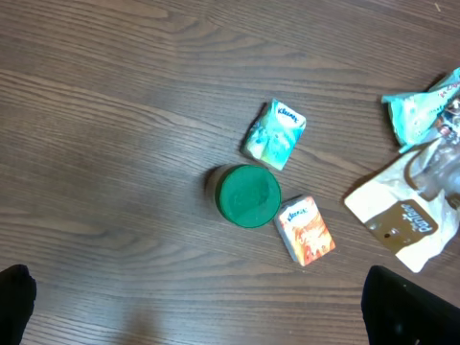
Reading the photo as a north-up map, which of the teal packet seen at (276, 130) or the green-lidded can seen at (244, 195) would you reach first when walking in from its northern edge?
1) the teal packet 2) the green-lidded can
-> 1
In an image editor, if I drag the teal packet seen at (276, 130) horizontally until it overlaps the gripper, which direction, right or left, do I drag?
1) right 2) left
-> 2
